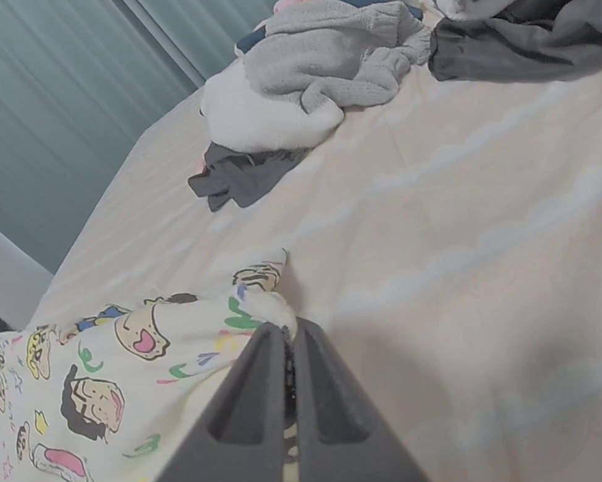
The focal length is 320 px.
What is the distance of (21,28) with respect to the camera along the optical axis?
0.884 meters

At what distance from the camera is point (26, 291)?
1.612m

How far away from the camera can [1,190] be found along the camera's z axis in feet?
4.555

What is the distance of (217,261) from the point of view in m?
0.272

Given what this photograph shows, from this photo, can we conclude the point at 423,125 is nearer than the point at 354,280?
No

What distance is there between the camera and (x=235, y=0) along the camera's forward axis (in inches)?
39.93

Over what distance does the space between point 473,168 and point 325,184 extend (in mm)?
114

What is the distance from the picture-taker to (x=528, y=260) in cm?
13.5

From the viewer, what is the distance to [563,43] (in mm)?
148

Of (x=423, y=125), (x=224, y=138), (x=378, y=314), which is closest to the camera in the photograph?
(x=378, y=314)

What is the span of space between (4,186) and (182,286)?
6.374 feet

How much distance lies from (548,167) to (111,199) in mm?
802

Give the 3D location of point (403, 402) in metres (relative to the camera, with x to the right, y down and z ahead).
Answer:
(0.044, 0.071, 0.134)

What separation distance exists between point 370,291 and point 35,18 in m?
1.652

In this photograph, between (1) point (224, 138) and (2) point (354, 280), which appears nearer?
(2) point (354, 280)

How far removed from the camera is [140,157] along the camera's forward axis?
2.662 feet

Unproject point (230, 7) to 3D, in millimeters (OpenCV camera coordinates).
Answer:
(-280, -914, 1031)

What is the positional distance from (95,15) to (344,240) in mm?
1451

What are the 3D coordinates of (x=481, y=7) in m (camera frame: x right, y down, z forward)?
(0.176, -0.205, 0.223)

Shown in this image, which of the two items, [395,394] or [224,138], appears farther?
[224,138]

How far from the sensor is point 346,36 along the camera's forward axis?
0.908ft

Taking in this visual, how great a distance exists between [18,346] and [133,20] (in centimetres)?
135.2

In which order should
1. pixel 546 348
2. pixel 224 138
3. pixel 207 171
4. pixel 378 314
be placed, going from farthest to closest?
pixel 207 171, pixel 224 138, pixel 378 314, pixel 546 348
